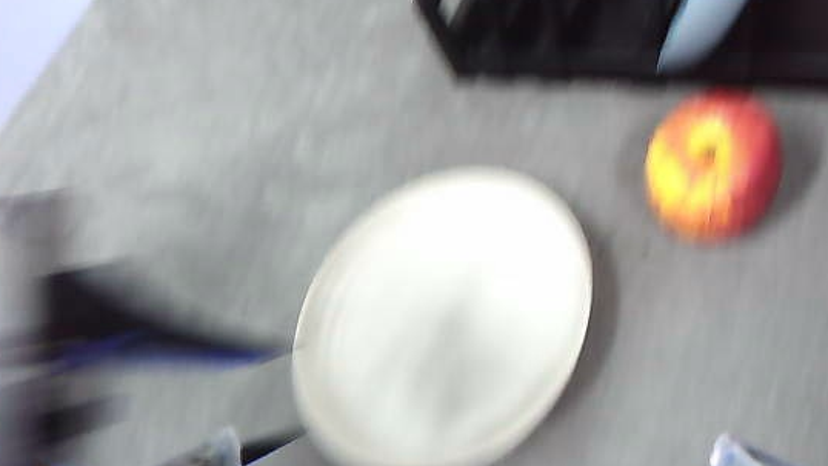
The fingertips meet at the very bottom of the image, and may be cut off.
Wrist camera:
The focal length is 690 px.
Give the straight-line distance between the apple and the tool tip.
0.281 meters
